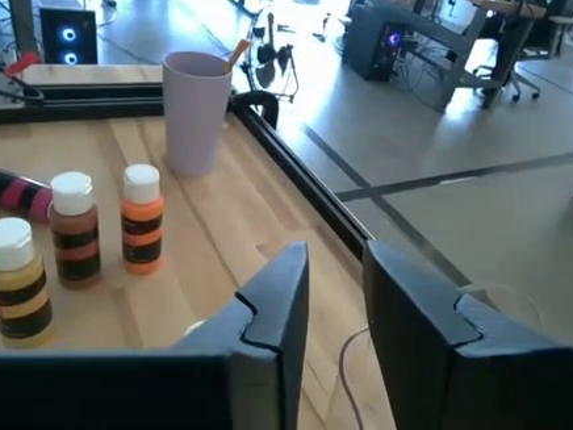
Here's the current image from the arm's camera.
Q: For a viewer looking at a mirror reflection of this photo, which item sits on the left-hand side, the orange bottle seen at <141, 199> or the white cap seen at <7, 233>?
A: the orange bottle
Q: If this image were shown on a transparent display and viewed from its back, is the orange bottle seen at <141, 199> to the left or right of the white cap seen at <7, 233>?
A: left
